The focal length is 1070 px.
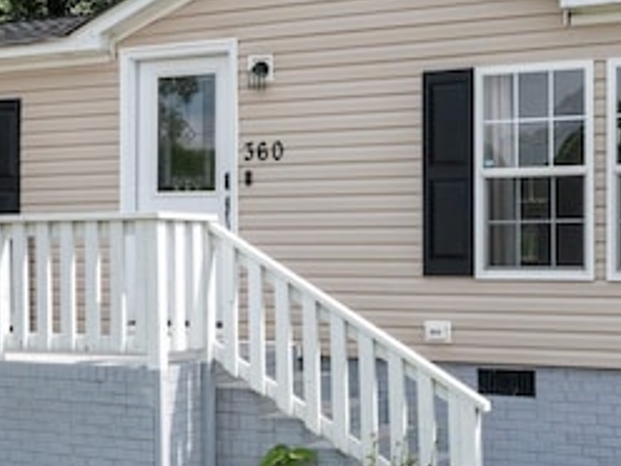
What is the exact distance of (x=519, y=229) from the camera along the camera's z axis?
21.4ft

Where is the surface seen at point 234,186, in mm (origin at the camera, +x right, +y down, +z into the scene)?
(-524, -316, 7326)

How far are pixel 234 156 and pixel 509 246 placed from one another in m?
2.00

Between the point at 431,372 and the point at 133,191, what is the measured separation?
3211 millimetres

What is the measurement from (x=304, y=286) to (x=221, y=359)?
65 centimetres

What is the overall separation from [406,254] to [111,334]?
2040mm

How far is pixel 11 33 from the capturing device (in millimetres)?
8685

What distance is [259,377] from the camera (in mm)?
5683

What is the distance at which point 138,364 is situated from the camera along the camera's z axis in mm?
5547

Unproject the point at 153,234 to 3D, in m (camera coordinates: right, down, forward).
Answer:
(-0.81, 0.01, 5.52)

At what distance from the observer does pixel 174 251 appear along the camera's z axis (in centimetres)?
565

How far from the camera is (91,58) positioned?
307 inches

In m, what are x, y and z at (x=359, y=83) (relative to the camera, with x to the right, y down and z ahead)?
(0.32, -0.97, 6.95)

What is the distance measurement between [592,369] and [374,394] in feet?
5.29

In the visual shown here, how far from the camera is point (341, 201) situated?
6961 mm

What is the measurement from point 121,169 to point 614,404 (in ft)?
12.3

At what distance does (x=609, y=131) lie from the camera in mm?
6246

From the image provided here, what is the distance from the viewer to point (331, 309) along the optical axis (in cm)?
543
